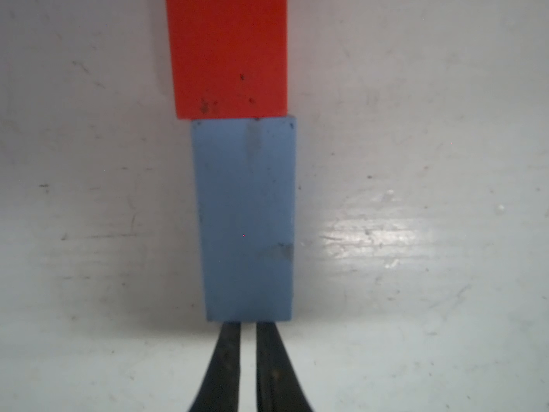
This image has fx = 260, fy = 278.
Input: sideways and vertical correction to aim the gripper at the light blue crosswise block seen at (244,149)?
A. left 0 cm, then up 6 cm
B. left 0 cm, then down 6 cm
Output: A
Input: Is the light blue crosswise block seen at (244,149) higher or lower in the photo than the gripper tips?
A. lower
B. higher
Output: B
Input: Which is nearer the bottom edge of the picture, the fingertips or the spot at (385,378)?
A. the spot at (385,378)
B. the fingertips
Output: A
